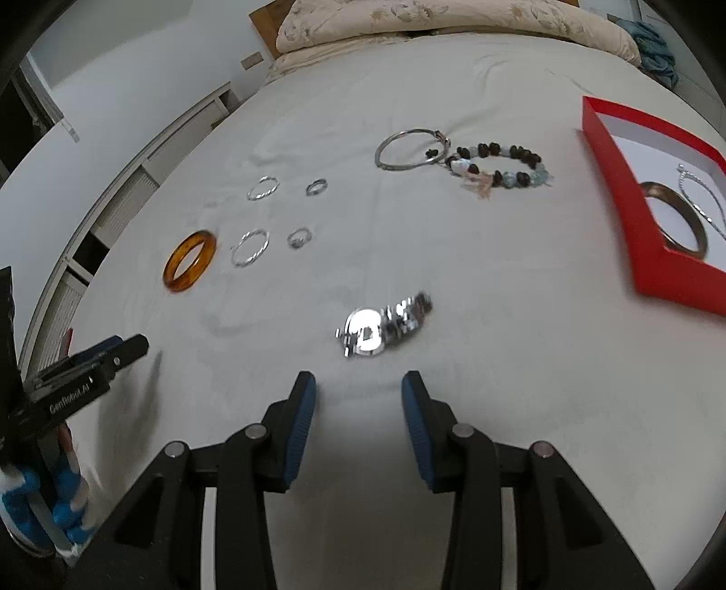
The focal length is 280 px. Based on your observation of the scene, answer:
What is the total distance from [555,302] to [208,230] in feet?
1.05

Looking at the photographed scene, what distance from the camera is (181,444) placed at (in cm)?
6.7

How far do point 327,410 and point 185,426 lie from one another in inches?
4.29

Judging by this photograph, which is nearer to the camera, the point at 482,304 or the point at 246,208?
the point at 482,304

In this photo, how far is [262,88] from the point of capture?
102.0 cm

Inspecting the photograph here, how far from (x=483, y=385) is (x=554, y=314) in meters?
0.05

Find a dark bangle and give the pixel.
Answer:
(676, 220)

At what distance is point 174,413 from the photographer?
6.24 inches

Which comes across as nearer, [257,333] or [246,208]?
[257,333]

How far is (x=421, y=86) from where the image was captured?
313mm

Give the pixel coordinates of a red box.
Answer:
(608,150)

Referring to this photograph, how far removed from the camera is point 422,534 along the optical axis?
83 mm

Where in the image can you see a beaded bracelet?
(499,168)

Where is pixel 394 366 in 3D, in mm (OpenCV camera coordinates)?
(16, 28, 127)

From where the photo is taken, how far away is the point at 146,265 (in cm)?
31.6

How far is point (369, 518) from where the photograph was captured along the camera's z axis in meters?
0.09

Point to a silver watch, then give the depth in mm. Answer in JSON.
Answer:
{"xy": [384, 328], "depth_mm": 138}

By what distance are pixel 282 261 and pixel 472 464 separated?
0.17 meters

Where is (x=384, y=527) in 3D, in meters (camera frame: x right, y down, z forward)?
(0.010, 0.093, 0.089)

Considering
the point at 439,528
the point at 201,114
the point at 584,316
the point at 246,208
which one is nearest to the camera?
the point at 439,528

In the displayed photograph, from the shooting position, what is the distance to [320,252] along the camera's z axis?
0.603 ft
